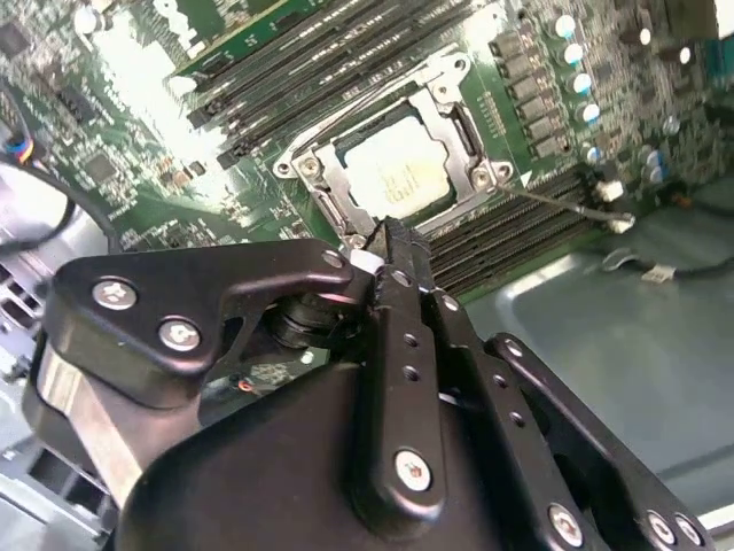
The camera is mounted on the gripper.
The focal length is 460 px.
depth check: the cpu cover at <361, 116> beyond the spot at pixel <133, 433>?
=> Yes
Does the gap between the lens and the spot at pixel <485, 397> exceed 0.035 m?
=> Yes
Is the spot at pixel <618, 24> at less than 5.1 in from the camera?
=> No
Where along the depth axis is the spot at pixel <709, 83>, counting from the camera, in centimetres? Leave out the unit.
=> 21.3
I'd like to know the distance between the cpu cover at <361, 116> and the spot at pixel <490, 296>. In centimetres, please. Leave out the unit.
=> 12.3
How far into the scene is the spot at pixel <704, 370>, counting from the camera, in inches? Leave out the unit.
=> 6.6
